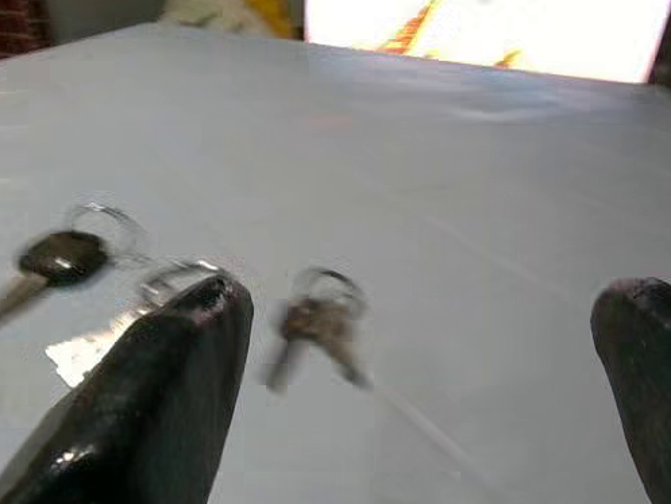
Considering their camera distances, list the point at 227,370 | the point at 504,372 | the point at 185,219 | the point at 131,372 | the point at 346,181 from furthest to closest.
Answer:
the point at 346,181, the point at 185,219, the point at 504,372, the point at 227,370, the point at 131,372

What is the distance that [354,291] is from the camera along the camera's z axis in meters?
0.250

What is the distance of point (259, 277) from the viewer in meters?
0.258

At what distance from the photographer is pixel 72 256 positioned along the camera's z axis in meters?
0.265

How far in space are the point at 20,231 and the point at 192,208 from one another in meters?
0.085

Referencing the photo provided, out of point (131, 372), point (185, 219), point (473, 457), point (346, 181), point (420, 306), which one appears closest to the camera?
point (131, 372)

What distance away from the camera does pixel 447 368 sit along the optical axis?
0.209 meters

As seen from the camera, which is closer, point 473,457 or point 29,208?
point 473,457

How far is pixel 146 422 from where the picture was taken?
0.208ft

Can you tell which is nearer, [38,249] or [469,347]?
[469,347]

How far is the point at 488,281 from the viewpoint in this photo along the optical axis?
0.259 meters

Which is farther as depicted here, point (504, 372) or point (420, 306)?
point (420, 306)

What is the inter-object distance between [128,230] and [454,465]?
0.204 m

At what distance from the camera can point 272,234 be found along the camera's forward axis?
0.964 feet

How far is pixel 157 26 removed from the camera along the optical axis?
3.014 ft

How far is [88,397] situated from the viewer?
0.064 metres

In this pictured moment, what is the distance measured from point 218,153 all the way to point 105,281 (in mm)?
162

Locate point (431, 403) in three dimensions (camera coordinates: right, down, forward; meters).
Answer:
(0.035, 0.055, 0.194)

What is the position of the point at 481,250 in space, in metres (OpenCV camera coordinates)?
(0.077, -0.001, 0.284)

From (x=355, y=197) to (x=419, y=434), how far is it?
0.592 feet

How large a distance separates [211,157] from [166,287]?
15.5 cm

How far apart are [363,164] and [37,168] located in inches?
8.26

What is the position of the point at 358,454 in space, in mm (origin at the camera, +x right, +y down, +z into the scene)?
(8, 66, 176)
